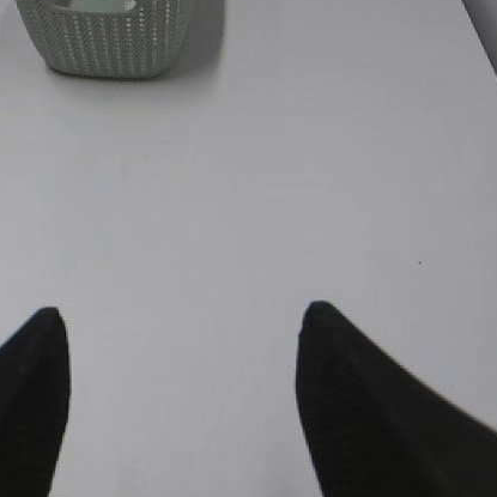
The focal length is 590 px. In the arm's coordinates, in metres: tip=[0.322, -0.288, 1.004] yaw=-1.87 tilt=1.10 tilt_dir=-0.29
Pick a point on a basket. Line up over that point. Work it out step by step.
Basket: pixel (104, 16)
Where the gripper would land: below the picture
Gap right in the picture ≈ -0.057 m
Gap up in the picture ≈ 0.358 m
Picture right, in the arm's axes = (cos(yaw), sin(yaw)) = (cos(-1.87), sin(-1.87)) = (-0.295, -0.956)
Picture up, in the arm's axes = (-sin(yaw), cos(yaw)) = (0.956, -0.295)
Move = gap right · picture right + gap up · picture up = -0.057 · (-0.295, -0.956) + 0.358 · (0.956, -0.295) = (0.359, -0.051) m
New position = tip + move = (0.322, -0.288) + (0.359, -0.051) = (0.681, -0.339) m
Distance to move = √(0.359² + (-0.051)²) = 0.363 m
Lined up before moving (within 0.02 m)? 0.363 ≥ 0.02, so no
